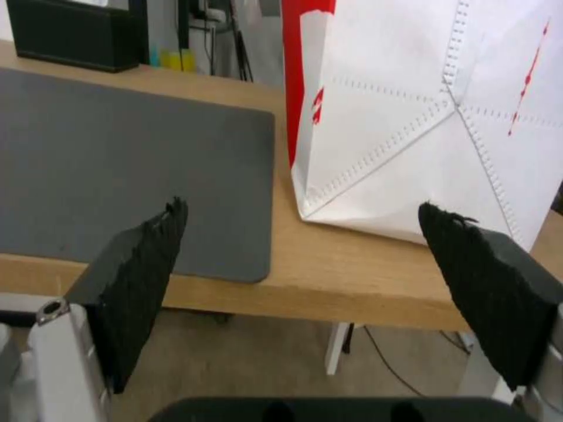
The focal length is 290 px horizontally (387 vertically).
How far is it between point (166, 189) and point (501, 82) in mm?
266

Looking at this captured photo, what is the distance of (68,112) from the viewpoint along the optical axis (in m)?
0.368

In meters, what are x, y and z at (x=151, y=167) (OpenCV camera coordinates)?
(-0.135, -0.033, 0.294)

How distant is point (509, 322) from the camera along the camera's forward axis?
82 millimetres

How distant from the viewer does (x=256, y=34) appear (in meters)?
2.501

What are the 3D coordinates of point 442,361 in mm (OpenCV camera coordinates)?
(665, 472, 1173)

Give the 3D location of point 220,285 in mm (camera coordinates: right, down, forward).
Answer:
(-38, 35, 179)

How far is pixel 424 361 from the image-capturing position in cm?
115.3

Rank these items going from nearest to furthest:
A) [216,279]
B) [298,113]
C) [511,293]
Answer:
[511,293], [216,279], [298,113]

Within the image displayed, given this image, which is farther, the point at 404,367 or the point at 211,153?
the point at 404,367

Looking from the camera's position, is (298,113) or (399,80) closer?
(399,80)

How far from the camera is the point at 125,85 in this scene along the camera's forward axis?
0.492 m

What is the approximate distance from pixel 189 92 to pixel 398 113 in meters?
0.436

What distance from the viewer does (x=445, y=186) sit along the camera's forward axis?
203 mm

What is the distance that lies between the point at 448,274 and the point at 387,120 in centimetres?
11.4

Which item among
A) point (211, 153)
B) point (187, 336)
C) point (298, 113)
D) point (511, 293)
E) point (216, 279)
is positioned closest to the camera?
point (511, 293)

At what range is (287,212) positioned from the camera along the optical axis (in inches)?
9.58

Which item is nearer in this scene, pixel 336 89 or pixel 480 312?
pixel 480 312

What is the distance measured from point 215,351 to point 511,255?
105.6cm

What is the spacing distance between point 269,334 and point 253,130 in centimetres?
83.4

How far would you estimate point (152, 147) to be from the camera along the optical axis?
0.331m

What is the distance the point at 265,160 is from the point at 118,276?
0.842ft

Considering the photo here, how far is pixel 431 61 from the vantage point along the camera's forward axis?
18.6 centimetres
